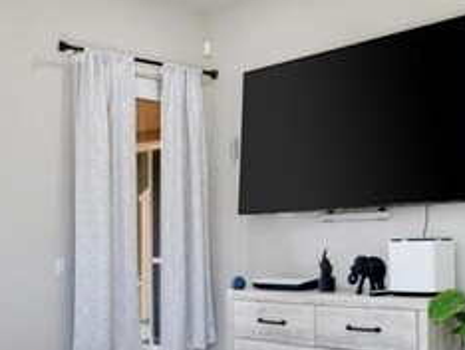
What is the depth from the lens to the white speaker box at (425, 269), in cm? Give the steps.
Opposite edges: (386, 265), (456, 265)
Actual span parallel to the image plane ≈ 35.5 cm
Apparent span = 456 - 386 = 70 px
Focal length ≈ 730 px
Depth = focal length * actual span / apparent span = 730 * 35.5 / 70 = 370.2 cm
